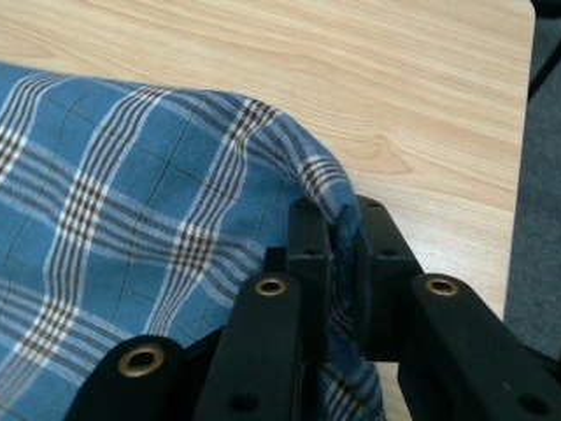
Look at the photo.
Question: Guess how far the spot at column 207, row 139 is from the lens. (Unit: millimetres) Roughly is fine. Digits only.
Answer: 168

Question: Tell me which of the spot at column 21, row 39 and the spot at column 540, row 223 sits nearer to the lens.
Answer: spot at column 21, row 39

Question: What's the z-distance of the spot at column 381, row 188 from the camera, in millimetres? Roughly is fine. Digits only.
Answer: 211

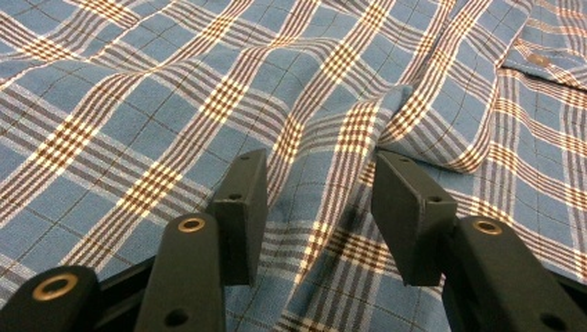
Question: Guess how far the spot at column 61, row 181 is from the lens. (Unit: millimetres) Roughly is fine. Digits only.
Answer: 116

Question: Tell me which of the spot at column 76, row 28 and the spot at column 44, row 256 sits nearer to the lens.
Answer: spot at column 44, row 256

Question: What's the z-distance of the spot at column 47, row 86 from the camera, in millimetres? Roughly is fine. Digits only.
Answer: 128

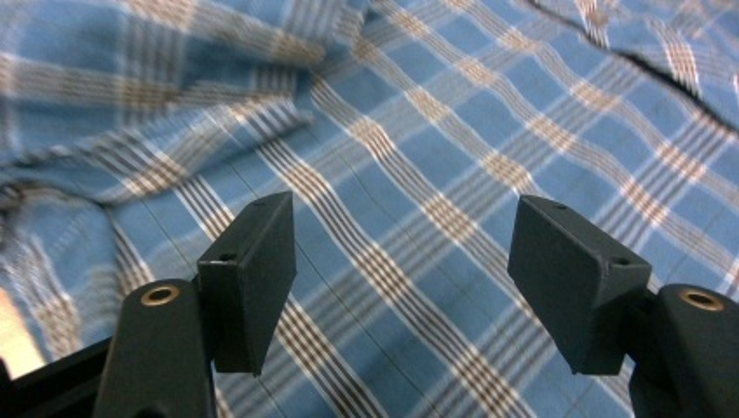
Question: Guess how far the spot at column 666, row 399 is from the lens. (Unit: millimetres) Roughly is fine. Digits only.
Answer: 64

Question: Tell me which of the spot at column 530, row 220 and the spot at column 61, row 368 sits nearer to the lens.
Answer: spot at column 61, row 368

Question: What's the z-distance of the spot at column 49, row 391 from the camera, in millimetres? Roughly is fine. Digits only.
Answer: 62

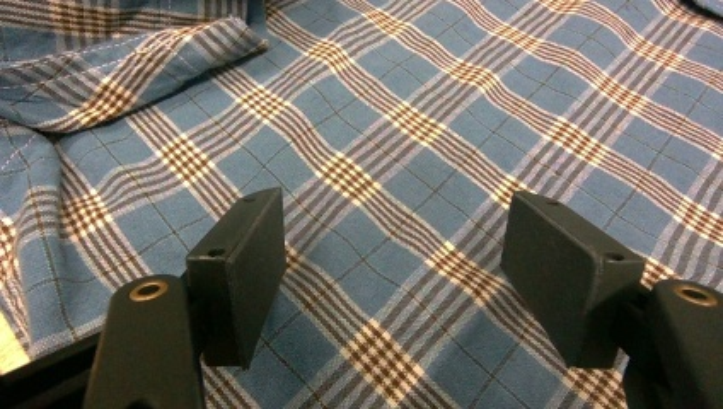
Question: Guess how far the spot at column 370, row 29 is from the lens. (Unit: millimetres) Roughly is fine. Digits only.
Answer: 243

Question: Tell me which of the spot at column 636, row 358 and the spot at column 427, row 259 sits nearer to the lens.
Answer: spot at column 636, row 358

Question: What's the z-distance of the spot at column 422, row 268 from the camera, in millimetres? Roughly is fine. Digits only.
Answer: 169

